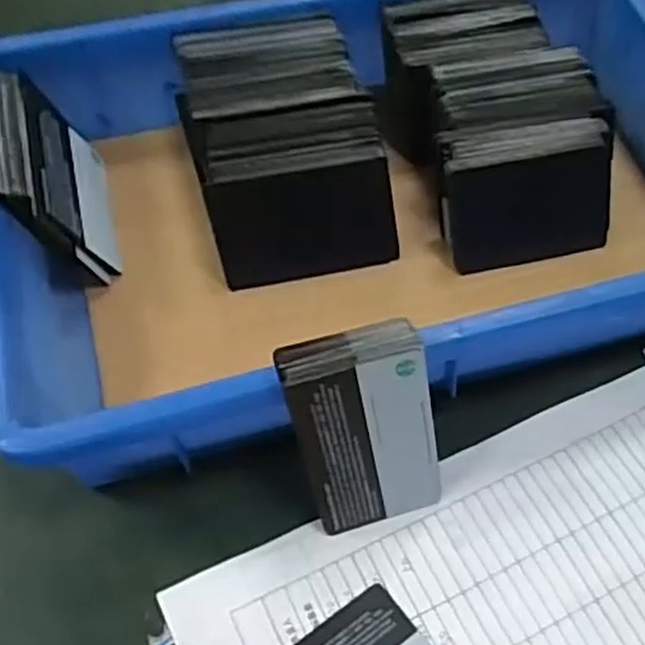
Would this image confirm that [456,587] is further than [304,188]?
No

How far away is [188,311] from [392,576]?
0.171 m

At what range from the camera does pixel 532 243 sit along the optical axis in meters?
0.396

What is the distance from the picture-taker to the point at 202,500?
32.7 cm

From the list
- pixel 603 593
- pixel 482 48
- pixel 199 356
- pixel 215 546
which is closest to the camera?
pixel 603 593

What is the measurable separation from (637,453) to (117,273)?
0.275m

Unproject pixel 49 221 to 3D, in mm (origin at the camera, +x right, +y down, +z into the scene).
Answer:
(-120, -42, 379)

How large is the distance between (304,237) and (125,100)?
14.1cm

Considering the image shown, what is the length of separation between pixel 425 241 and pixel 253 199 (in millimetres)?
92

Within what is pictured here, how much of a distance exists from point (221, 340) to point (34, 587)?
139 millimetres

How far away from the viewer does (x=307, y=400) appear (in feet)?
0.924

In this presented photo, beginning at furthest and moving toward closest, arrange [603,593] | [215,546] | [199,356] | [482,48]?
[482,48]
[199,356]
[215,546]
[603,593]

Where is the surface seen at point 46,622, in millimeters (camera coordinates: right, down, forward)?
(-110, 123, 307)

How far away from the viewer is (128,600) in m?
0.309

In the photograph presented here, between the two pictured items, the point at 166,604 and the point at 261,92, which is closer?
the point at 166,604

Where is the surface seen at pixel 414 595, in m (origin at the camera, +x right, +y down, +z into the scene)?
(0.039, 0.116, 0.299)

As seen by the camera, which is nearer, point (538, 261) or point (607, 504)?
point (607, 504)

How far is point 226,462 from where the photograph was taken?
330mm

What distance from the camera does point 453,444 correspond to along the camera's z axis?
0.341m

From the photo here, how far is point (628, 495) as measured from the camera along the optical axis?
0.315 metres

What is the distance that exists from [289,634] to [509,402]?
150mm

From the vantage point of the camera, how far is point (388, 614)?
295 millimetres

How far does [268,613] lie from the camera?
30.1 centimetres
